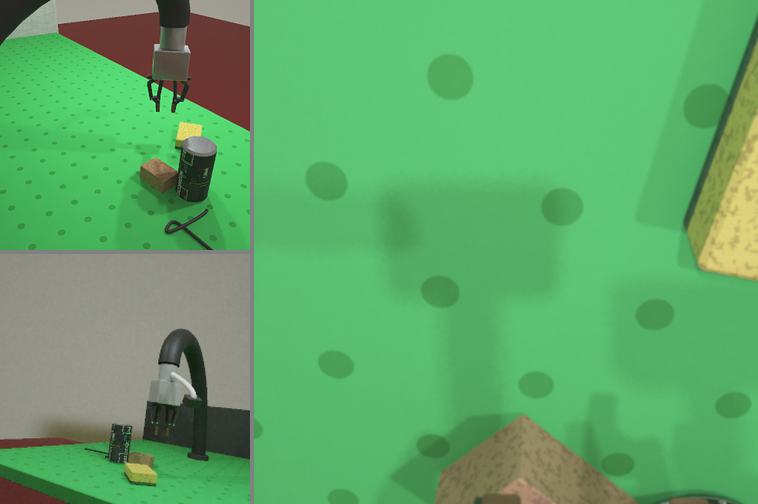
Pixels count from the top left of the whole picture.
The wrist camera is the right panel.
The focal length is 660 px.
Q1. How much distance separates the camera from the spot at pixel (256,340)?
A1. Roughly 25.0 cm.

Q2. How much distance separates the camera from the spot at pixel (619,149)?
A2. Roughly 20.3 cm.

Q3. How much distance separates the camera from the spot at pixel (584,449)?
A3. Roughly 26.9 cm.

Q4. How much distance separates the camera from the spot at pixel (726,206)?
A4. Roughly 18.0 cm.

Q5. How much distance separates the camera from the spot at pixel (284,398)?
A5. Roughly 26.4 cm.

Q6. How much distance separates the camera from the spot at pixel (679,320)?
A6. Roughly 23.4 cm.

